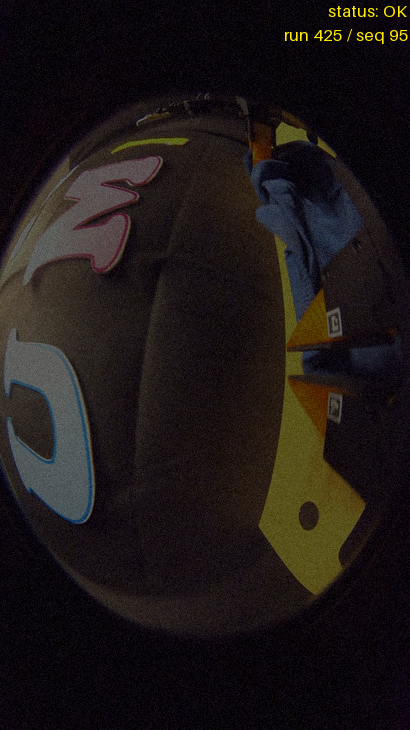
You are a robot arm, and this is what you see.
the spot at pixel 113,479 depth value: 15.2 cm
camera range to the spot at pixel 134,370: 17.4 cm
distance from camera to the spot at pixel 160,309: 19.0 cm
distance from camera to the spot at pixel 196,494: 20.0 cm
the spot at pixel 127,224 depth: 15.2 cm
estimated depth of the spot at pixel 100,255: 14.4 cm
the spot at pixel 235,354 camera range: 23.6 cm
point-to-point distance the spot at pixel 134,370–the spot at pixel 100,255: 14.6 cm
